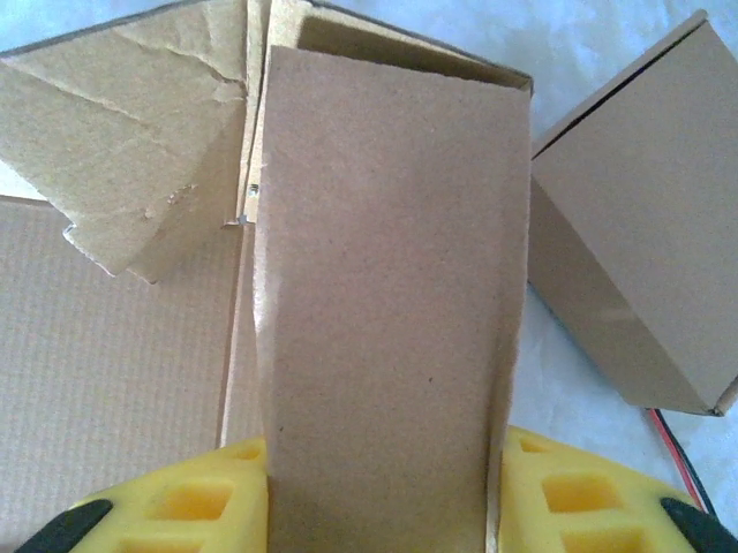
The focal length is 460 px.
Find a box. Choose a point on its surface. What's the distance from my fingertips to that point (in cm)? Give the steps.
Where the fingertips would meet: at (372, 452), depth ≈ 9.3 cm
Box: at (634, 254), depth ≈ 21.0 cm
Ahead = object depth - fingertip depth = 21.0 - 9.3 = 11.7 cm
Right of the fingertips ≈ 12.4 cm
Down from the fingertips ≈ -4.8 cm
Straight-line distance = √(ahead² + right² + down²) = √(11.7² + 12.4² + (-4.8)²) = 17.7 cm
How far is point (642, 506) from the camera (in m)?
0.06
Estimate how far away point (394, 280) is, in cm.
7.5
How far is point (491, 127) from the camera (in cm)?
8.0
